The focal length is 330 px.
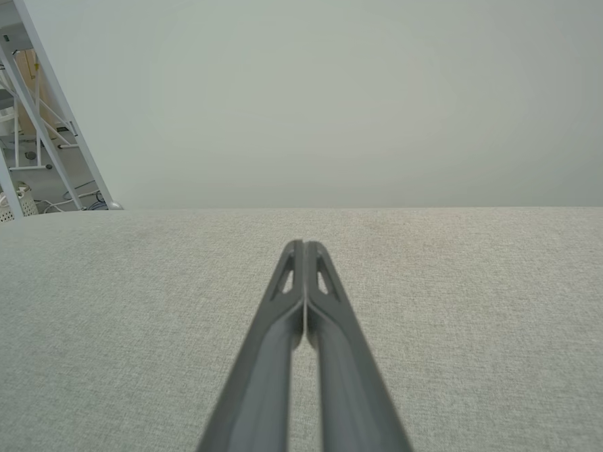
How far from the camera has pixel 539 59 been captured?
1.547 feet

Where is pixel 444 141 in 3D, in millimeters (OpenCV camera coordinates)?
(245, -145, 568)

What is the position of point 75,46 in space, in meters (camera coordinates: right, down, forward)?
(-0.452, -0.360, 0.630)

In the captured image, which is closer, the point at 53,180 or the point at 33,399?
the point at 33,399

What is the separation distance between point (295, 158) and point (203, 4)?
30.4 cm

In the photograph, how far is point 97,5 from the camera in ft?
1.88

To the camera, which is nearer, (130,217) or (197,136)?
(130,217)

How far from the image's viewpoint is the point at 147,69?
62.2cm

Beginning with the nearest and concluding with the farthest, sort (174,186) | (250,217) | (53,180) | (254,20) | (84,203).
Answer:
(250,217) → (254,20) → (174,186) → (84,203) → (53,180)

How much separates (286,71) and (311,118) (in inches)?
3.58

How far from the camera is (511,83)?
1.632 feet

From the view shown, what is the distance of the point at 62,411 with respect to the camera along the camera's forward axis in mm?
227

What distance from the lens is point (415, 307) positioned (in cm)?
26.8

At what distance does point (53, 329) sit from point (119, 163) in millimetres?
576

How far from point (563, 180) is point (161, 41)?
0.74m

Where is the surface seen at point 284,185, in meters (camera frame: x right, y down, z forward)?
(-0.034, -0.085, 0.694)

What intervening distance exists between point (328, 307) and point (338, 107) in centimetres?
55.2

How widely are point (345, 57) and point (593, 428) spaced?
52.7 centimetres

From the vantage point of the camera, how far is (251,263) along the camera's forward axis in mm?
343

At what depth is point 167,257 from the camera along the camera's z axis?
1.216ft

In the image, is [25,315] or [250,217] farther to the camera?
[250,217]

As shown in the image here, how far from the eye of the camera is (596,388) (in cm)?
20.0

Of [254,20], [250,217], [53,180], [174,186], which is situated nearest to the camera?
[250,217]
